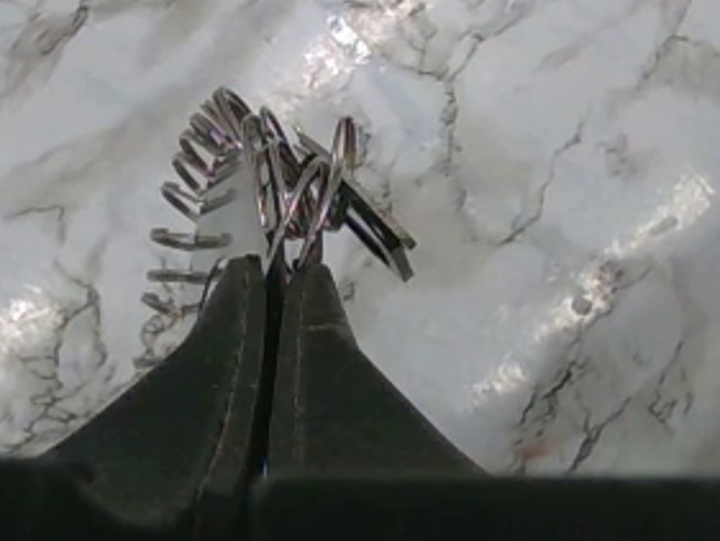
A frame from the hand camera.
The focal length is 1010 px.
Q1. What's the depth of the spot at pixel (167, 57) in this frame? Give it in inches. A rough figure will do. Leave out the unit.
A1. 13

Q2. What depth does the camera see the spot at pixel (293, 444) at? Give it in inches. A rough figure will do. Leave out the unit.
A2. 3

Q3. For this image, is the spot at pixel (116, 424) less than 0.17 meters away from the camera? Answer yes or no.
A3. yes

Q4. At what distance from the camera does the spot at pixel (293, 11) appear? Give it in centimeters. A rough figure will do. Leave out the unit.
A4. 34

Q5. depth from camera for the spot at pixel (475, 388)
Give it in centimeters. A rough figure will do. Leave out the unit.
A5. 34

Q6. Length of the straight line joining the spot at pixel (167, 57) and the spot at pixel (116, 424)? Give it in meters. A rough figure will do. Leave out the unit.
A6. 0.25

